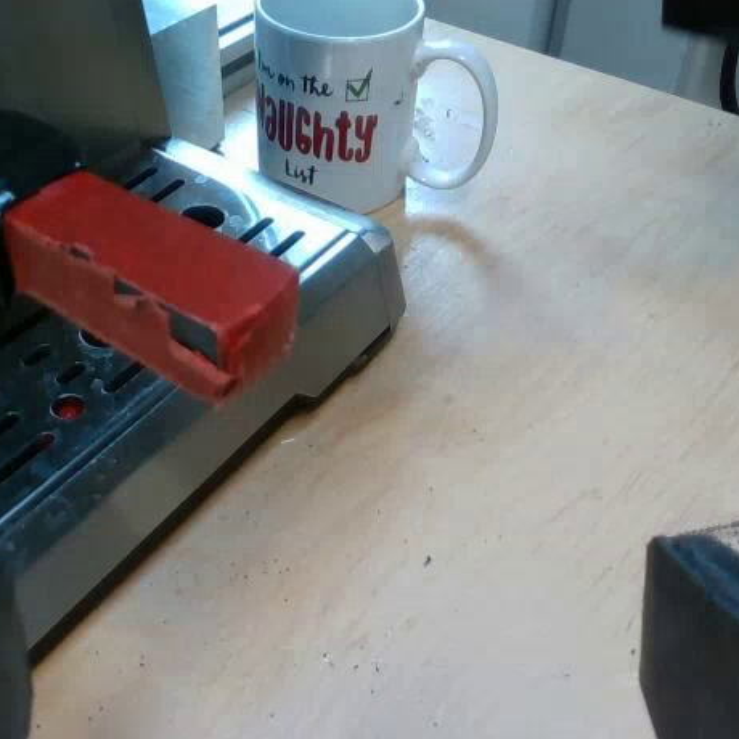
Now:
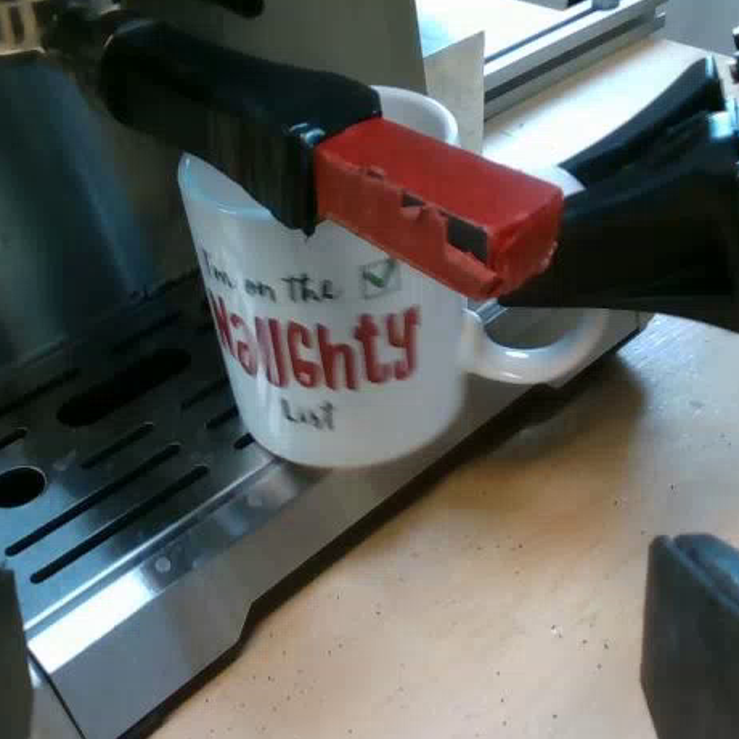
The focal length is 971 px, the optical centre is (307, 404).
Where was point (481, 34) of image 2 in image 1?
[213, 7]
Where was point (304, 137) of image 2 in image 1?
out of view
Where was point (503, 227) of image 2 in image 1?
[234, 324]
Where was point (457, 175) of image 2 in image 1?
[177, 254]
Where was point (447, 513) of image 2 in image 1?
[210, 540]
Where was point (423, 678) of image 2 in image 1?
[194, 733]
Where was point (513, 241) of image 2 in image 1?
[247, 338]
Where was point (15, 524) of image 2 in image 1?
out of view
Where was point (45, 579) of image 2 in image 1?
out of view
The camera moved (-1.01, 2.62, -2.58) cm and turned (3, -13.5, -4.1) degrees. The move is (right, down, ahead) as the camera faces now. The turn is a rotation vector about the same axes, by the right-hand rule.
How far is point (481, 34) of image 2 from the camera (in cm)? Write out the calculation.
Match in image 1: (213, 7)
Lens distortion: small
Without the rotation = (213, 7) rotated by (-3, 13.5, 4.1) degrees = (469, 65)
Disparity in y = 65 - 34 = 31 px
Pixels from centre = 65 - 404 = -339 px
Depth = (focal length * move down - pixels from centre * move ahead) / disparity = (971 * 2.62 - (-339) * (-2.58)) / 31 = (2544.02 - 874.62) / 31 = 1669.4 / 31 = 53.9 cm
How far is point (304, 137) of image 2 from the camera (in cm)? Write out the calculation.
Match in image 1: out of view, so can't triangulate
Estimated depth ≈ 18.9 cm
